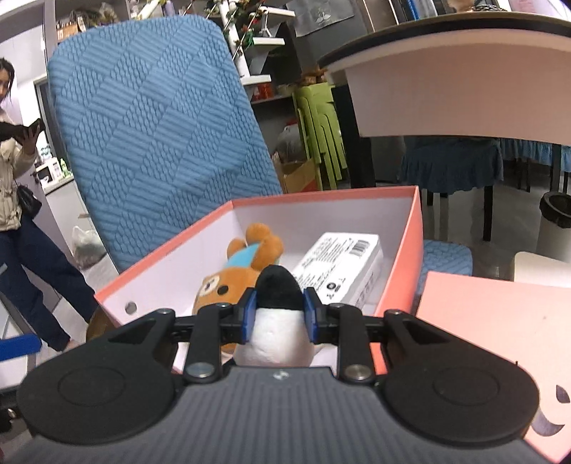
What depth would a depth sensor at the camera report for the point at <90, 70>? Give it in millimeters.
=> Depth: 273 mm.
How far is the point at <424, 92> from me, looking through this camera? Give it in millimeters.
=> Looks like 363 mm.
What's the 3D distance the point at <424, 92> to the point at <416, 85>? Give it in millimeters.
=> Approximately 19 mm.
